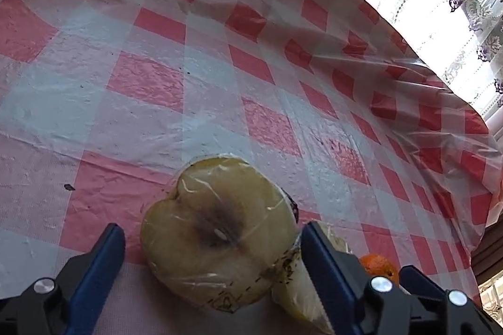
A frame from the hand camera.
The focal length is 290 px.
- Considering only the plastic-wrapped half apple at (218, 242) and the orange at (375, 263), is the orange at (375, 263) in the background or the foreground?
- the background
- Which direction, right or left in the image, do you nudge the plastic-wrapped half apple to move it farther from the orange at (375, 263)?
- left
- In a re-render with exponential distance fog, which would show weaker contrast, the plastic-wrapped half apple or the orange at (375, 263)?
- the orange
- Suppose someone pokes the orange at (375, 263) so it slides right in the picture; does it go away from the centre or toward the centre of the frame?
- away from the centre
